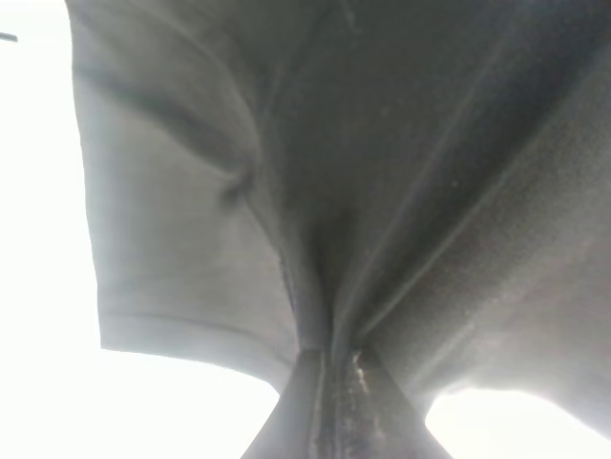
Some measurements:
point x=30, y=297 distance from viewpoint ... 0.32 metres
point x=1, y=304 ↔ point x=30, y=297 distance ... 0.02 metres
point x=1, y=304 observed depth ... 0.32 metres
